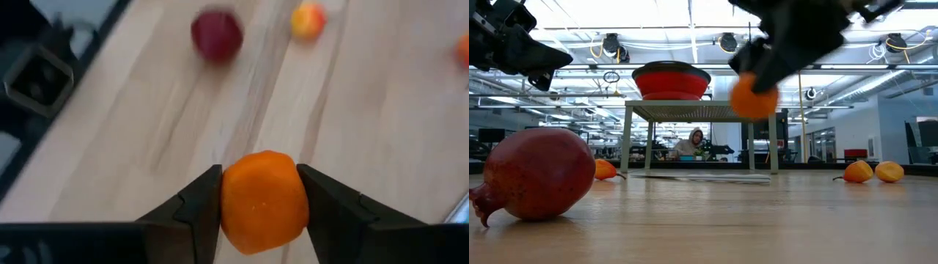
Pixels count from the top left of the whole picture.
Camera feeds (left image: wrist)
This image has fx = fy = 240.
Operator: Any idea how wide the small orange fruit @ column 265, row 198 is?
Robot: 3.3 cm.
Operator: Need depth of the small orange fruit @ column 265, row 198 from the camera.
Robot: 8.9 cm.
